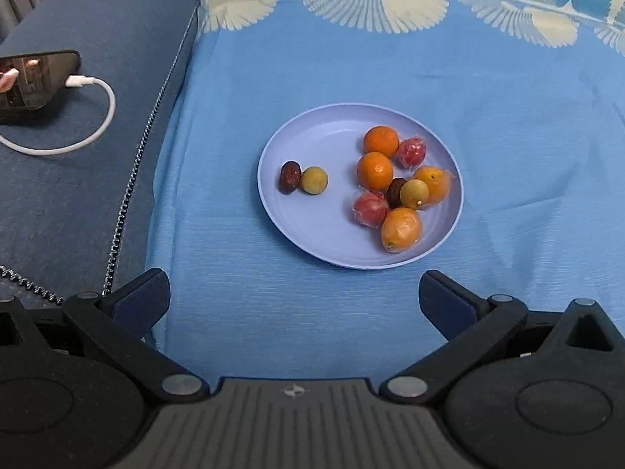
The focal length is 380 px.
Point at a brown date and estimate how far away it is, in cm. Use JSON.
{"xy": [289, 176], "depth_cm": 35.9}
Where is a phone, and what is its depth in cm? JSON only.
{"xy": [2, 87], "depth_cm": 23.0}
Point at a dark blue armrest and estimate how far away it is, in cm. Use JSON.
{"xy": [51, 171], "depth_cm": 22.8}
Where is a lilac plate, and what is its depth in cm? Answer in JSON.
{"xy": [309, 217], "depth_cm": 35.0}
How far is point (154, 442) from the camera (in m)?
0.044
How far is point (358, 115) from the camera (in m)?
0.417
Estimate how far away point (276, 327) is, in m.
0.290
